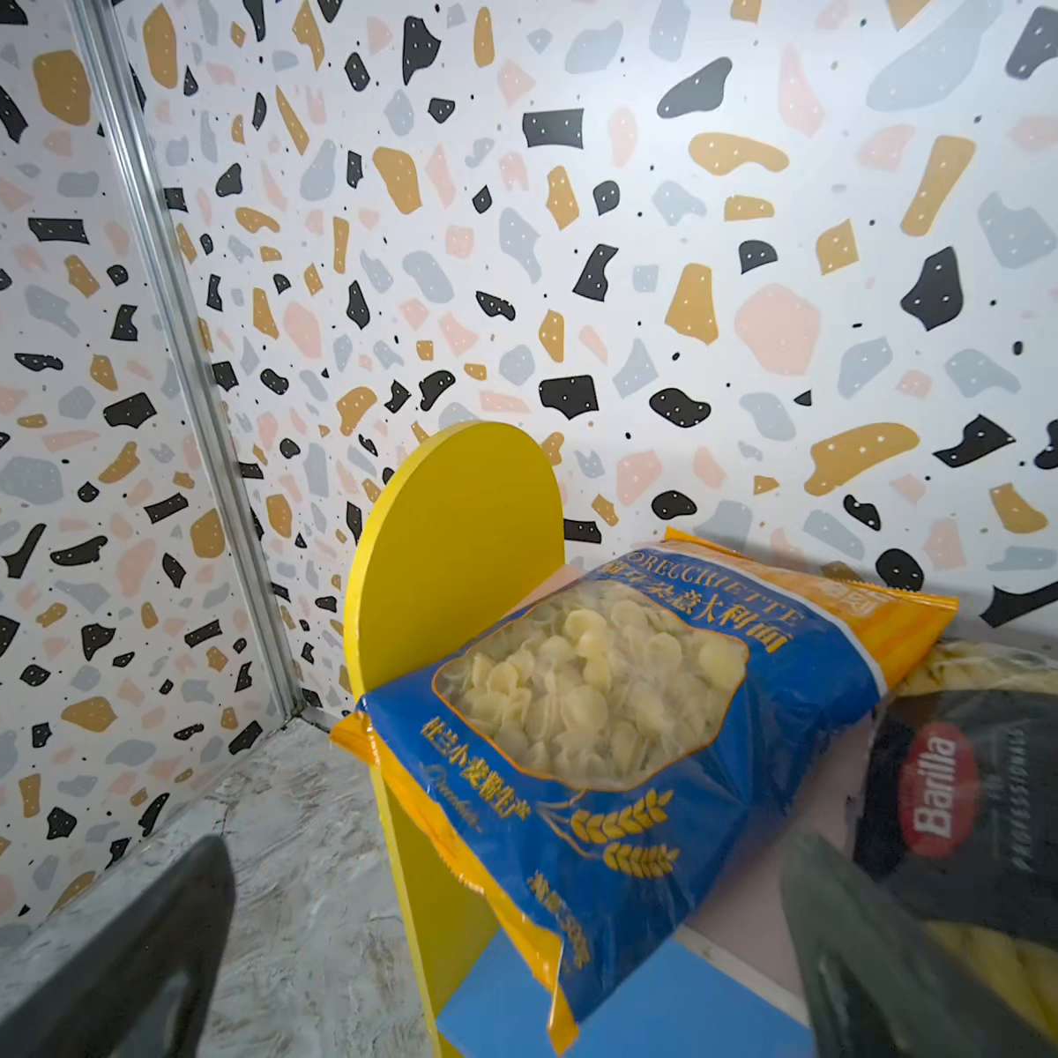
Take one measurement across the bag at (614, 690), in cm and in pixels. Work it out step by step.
Real size ≈ 15.8 cm
Edges: (526, 605), (766, 836)
Apparent size = √((766 − 526)² + (836 − 605)²) = 333 px
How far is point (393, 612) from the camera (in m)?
0.324
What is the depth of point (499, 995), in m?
0.449
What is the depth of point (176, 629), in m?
0.830
